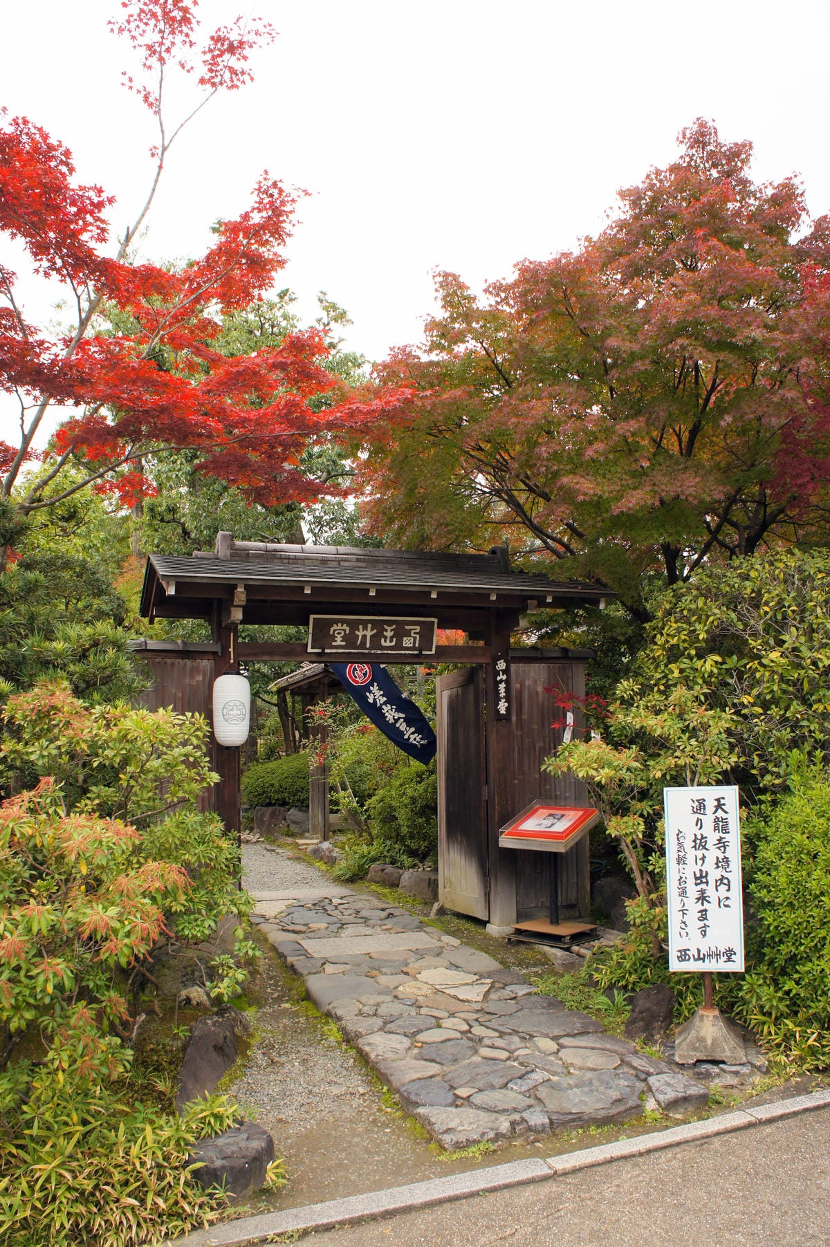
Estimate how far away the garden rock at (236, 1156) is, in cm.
333.9
